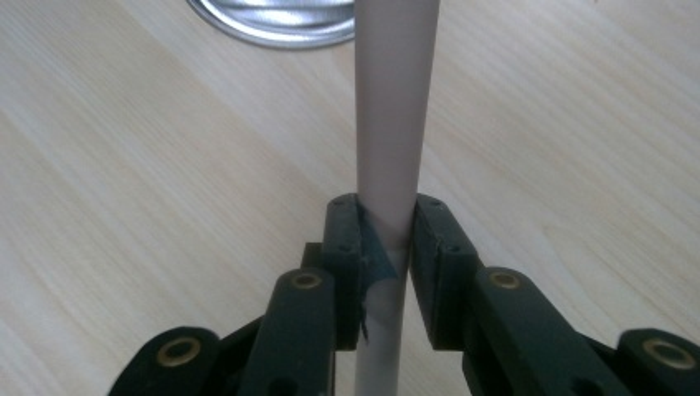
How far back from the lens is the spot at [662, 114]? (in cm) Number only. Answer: 19.5
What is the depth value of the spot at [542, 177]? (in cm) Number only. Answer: 18.5
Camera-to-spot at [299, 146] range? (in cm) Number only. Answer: 18.4
